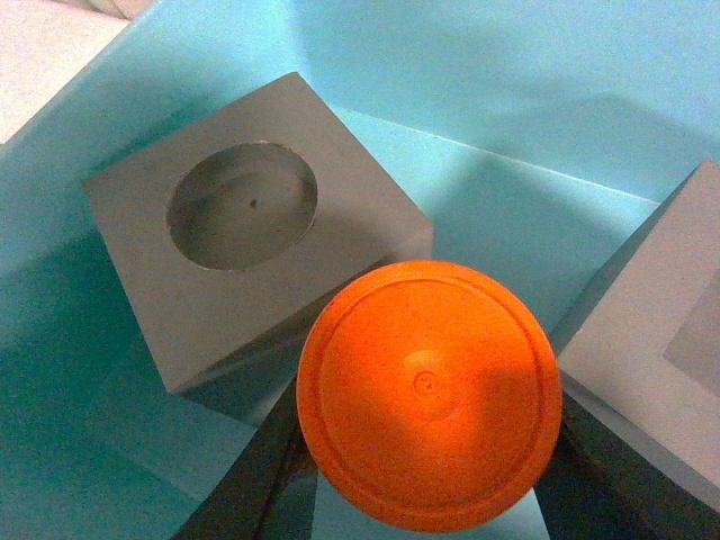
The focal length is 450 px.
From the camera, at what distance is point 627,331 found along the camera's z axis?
0.117 meters

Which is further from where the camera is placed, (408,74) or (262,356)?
(408,74)

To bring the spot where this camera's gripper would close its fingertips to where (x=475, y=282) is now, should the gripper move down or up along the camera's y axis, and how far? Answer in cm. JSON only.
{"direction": "up", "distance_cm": 2.1}

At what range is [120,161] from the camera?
0.164 m

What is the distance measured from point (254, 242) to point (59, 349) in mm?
101

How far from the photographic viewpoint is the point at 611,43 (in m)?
0.176

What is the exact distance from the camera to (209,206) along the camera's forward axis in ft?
0.530

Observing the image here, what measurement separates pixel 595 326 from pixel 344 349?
2.96 inches

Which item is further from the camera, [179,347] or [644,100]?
[644,100]

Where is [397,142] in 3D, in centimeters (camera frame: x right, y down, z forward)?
(2.2, -7.8, 26.2)

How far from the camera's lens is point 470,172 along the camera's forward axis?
0.814 ft

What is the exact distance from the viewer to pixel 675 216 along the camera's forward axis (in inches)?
5.19

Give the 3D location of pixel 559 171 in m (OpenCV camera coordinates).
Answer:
(0.107, -0.056, 0.240)

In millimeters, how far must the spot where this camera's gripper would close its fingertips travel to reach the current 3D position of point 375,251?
46

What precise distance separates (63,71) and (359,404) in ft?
1.179

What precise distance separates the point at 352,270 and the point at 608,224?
160mm

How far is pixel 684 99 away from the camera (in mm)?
181

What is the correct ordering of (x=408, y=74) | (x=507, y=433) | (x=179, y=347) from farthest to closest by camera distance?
(x=408, y=74) → (x=179, y=347) → (x=507, y=433)

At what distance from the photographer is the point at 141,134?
0.181 metres

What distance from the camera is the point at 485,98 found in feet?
0.734

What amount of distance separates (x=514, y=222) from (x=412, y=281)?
0.167 metres

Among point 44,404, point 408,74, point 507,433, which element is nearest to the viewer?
point 507,433

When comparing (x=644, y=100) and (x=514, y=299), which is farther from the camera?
(x=644, y=100)

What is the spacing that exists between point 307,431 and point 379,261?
6.8cm

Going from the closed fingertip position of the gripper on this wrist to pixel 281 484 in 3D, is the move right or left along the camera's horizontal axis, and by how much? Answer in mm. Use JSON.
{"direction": "left", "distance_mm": 20}

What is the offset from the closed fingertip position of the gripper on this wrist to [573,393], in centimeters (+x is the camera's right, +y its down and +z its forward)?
(4.8, 0.9, 1.7)

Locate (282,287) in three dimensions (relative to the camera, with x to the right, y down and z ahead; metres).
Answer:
(-0.023, 0.004, 0.133)
